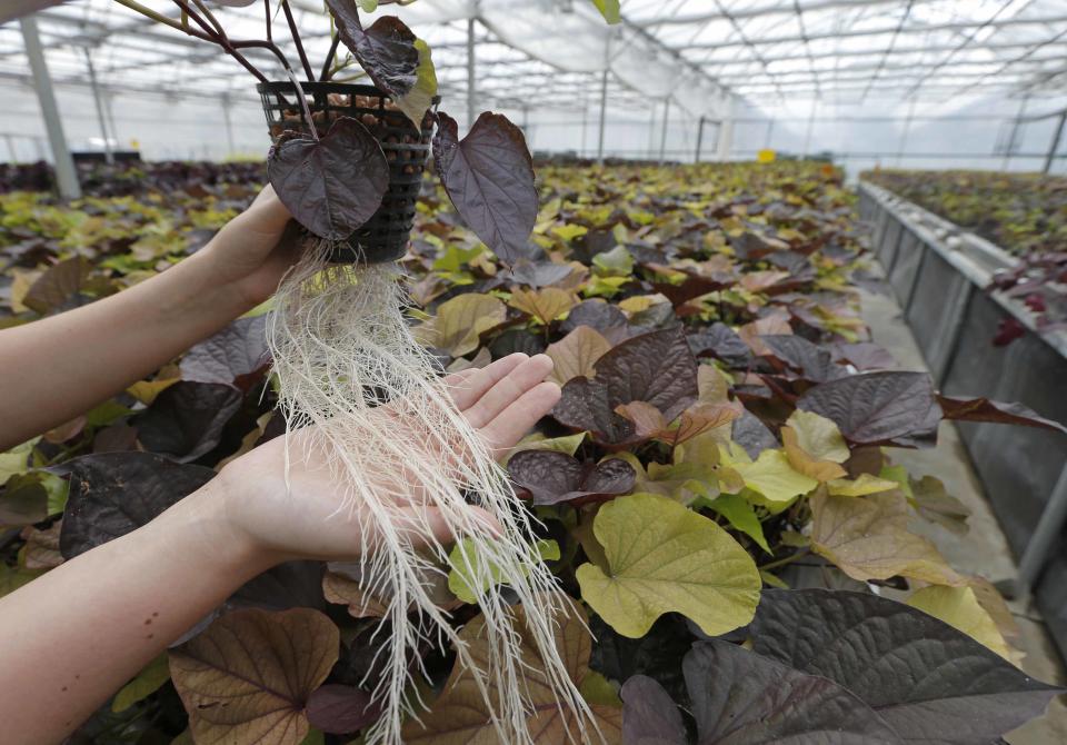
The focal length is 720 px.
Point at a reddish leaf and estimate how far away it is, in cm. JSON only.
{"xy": [489, 180], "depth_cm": 37.4}
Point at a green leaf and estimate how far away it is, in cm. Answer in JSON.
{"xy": [667, 567], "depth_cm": 35.5}
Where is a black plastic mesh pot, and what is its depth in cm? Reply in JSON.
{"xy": [391, 142], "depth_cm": 38.9}
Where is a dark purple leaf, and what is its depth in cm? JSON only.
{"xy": [120, 495], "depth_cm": 39.4}
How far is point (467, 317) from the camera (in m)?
0.585
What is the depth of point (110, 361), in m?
0.495
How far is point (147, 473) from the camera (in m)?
0.400
